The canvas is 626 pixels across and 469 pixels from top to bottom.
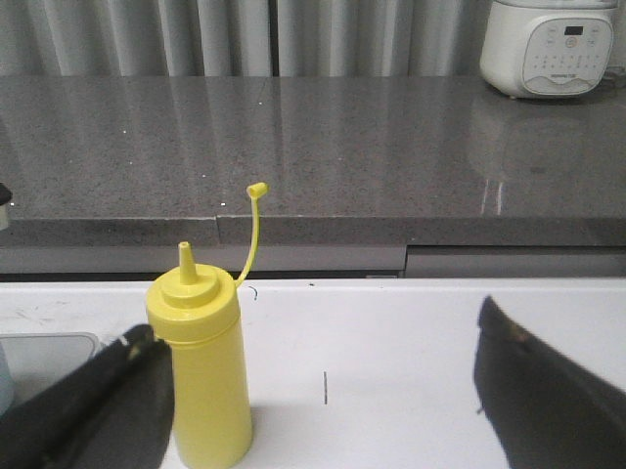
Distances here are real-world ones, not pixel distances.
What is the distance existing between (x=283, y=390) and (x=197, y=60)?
88.0 centimetres

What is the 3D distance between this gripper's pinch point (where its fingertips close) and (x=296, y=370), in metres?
0.38

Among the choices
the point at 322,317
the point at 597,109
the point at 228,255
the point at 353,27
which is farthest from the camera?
the point at 353,27

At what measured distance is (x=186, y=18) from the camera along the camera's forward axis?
1.06m

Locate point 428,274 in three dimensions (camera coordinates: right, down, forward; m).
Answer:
(0.151, 0.065, 0.612)

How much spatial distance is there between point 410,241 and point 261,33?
693mm

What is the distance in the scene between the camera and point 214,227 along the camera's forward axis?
0.56m

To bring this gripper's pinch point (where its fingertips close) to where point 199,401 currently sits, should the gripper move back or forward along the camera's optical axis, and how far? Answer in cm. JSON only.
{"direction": "forward", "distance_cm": 22.6}

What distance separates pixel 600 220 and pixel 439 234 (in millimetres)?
179

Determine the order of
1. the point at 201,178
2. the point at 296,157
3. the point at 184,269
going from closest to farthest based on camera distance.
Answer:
1. the point at 184,269
2. the point at 201,178
3. the point at 296,157

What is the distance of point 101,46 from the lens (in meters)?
1.11

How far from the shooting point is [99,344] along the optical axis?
18.26 inches

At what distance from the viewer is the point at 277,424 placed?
42.7cm

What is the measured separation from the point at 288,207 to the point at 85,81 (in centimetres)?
73.3

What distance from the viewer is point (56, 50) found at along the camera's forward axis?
1083 mm

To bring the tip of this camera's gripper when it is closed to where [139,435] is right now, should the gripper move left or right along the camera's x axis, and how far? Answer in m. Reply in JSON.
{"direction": "left", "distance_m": 0.038}

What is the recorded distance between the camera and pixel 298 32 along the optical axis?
1063 mm

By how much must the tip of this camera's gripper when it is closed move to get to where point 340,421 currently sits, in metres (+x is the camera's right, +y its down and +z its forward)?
(0.024, 0.145, 0.314)

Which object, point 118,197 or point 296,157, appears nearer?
point 118,197

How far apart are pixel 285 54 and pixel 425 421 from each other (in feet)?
2.86

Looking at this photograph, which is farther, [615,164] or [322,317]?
[615,164]

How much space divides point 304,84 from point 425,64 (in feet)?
0.96

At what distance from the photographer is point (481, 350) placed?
11.1 centimetres

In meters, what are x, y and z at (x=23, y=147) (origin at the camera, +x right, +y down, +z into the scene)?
(-0.434, -0.116, 0.736)

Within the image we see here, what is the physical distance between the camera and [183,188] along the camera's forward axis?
618 mm

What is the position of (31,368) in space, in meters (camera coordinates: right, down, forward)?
(-0.249, 0.131, 0.435)

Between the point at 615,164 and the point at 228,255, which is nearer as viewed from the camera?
the point at 228,255
